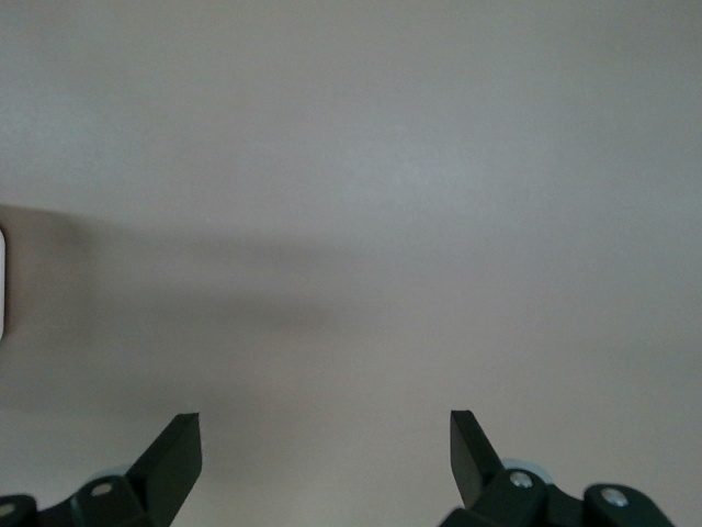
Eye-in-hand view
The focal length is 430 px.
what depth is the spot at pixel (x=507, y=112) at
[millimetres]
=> The spot at pixel (x=507, y=112) sits about 526mm away.
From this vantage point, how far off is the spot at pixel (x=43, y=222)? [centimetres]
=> Estimated at 53.7cm.
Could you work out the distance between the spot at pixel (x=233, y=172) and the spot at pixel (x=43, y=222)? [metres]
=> They're about 0.253m apart.
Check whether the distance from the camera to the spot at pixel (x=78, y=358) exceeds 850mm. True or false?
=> false
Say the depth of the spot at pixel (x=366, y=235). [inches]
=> Roughly 21.5in.
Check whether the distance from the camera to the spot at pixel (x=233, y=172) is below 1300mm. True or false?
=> true
